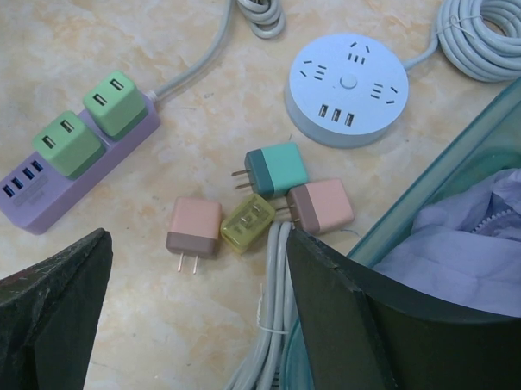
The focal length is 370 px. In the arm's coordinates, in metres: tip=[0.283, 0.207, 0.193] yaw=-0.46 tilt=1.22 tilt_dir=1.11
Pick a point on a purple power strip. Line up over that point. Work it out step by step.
Purple power strip: pixel (47, 195)
Going straight down, the gripper lands at: (204, 282)
Gap right in the image ≈ -0.132 m
Gap up in the image ≈ 0.068 m
Image right, in the arm's axes = (cos(yaw), sin(yaw)) = (cos(-0.46), sin(-0.46)) = (0.896, -0.444)
Image up, in the arm's axes = (-sin(yaw), cos(yaw)) = (0.444, 0.896)
Move = gap right * image right + gap up * image up = -0.132 * (0.896, -0.444) + 0.068 * (0.444, 0.896) = (-0.088, 0.120) m
Goal = tip + move = (0.283, 0.207) + (-0.088, 0.120) = (0.195, 0.327) m
Distance to move = sqrt((-0.088)^2 + 0.120^2) = 0.149 m
Lined up to begin with (within 0.02 m)? 0.149 >= 0.02, so no
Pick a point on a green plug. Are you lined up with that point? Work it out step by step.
Green plug: pixel (67, 145)
Going straight down, the gripper lands at: (204, 282)
Gap right in the image ≈ -0.101 m
Gap up in the image ≈ 0.092 m
Image right, in the arm's axes = (cos(yaw), sin(yaw)) = (cos(-0.46), sin(-0.46)) = (0.896, -0.444)
Image up, in the arm's axes = (-sin(yaw), cos(yaw)) = (0.444, 0.896)
Move = gap right * image right + gap up * image up = -0.101 * (0.896, -0.444) + 0.092 * (0.444, 0.896) = (-0.050, 0.127) m
Goal = tip + move = (0.283, 0.207) + (-0.050, 0.127) = (0.233, 0.334) m
Distance to move = sqrt((-0.050)^2 + 0.127^2) = 0.136 m
Lined up (within 0.02 m)? 0.136 >= 0.02, so no
